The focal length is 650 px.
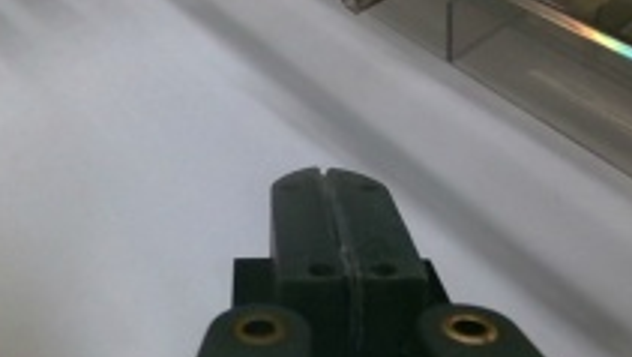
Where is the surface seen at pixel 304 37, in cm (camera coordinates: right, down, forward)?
(-0.5, -5.0, 23.3)

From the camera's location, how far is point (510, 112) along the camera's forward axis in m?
0.197

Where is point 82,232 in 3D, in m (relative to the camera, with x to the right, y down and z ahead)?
(-0.069, 0.016, 0.186)

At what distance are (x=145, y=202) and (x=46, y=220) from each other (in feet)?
0.102

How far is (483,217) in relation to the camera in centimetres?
17.4

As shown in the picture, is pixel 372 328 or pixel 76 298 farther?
pixel 76 298

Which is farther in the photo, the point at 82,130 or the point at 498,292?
the point at 82,130

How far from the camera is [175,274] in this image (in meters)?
0.173

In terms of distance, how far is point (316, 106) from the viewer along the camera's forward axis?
0.209 meters

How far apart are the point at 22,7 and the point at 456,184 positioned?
0.201 m

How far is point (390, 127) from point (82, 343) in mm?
107

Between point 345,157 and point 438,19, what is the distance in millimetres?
51

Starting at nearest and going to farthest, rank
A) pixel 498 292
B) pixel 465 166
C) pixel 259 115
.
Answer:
pixel 498 292 → pixel 465 166 → pixel 259 115

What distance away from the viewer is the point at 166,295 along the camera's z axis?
0.169 m

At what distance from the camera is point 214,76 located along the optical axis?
22.5 centimetres

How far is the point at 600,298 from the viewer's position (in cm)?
15.6

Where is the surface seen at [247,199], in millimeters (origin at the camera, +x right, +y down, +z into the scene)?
(-20, 6, 187)

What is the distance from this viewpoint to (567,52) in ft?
0.431

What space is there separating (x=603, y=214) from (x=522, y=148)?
0.029 m

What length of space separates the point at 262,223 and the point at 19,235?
0.074 metres

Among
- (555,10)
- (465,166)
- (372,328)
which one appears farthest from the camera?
(465,166)

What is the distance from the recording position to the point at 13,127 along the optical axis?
22.0 cm

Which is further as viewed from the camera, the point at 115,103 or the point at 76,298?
the point at 115,103
